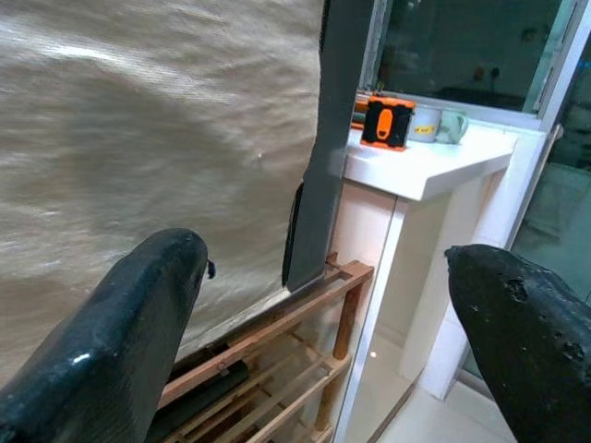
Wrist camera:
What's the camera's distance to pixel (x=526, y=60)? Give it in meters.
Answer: 0.881m or so.
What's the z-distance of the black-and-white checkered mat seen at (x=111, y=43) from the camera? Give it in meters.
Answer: No black-and-white checkered mat in view, so I can't say.
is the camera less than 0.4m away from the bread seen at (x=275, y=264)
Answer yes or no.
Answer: I can't tell, because I don't see any bread.
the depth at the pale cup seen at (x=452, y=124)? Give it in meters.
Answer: Roughly 0.865m.
